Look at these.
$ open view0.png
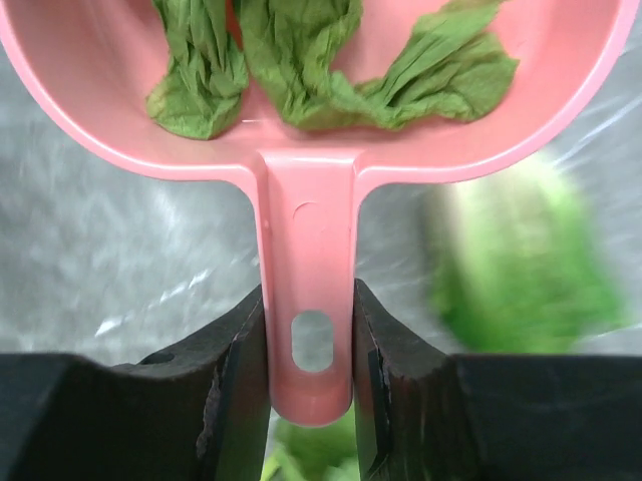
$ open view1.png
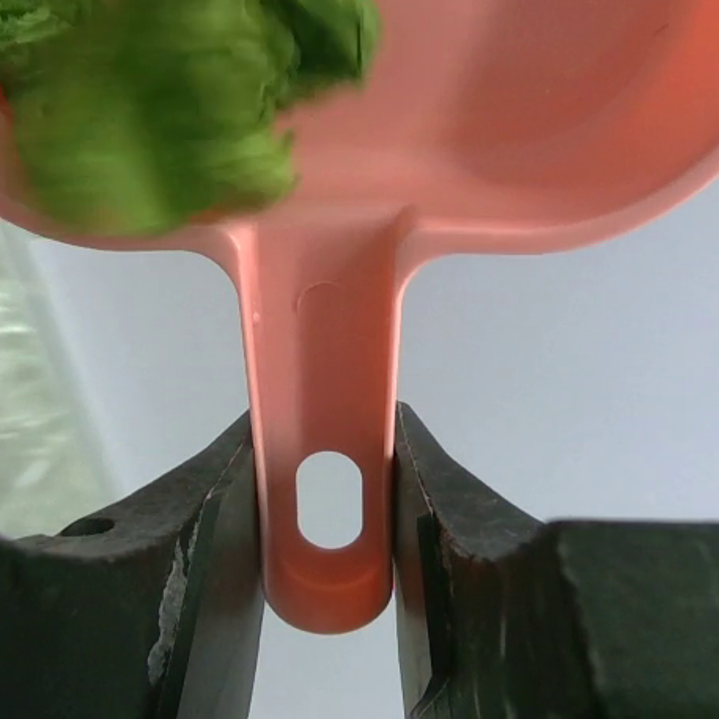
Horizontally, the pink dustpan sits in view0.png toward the left.
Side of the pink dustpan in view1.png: right.
